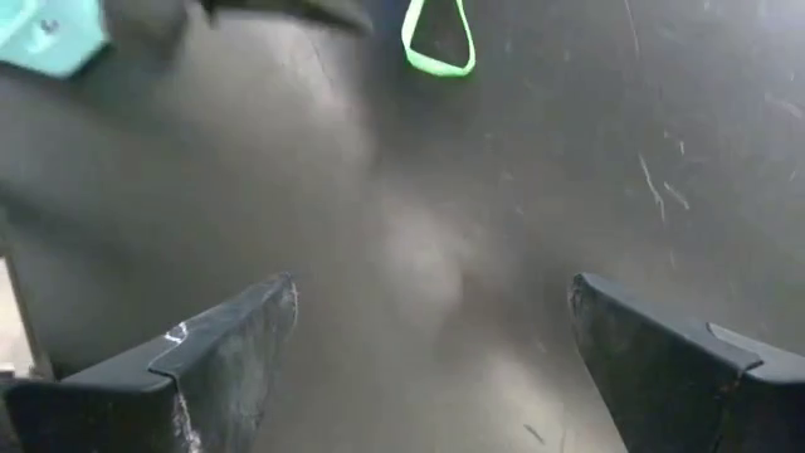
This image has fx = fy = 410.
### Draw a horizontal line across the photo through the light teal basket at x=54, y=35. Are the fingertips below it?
yes

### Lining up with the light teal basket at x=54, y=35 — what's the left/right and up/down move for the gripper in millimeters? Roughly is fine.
288 to the left and 83 up

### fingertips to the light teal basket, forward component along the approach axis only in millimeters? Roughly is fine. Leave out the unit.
260

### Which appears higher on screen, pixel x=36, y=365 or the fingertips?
the fingertips

